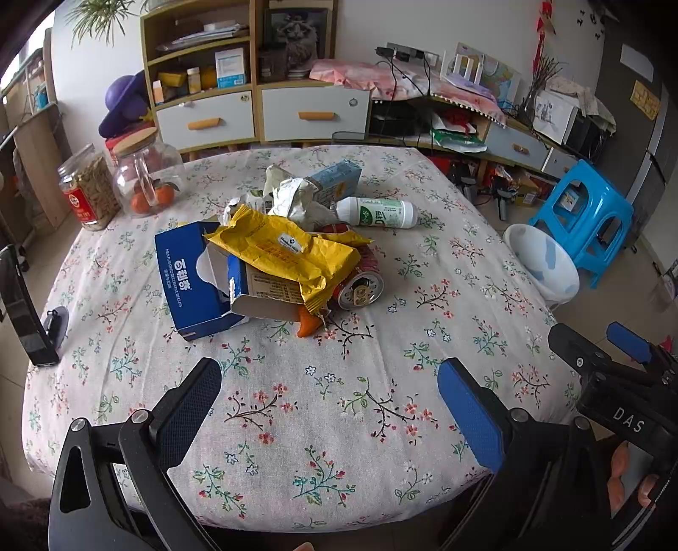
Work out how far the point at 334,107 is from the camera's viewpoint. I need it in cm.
75.7 cm.

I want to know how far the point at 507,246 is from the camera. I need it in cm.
35.4 cm.

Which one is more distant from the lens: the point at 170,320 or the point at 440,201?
The point at 440,201.

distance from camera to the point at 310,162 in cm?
45.9 cm.

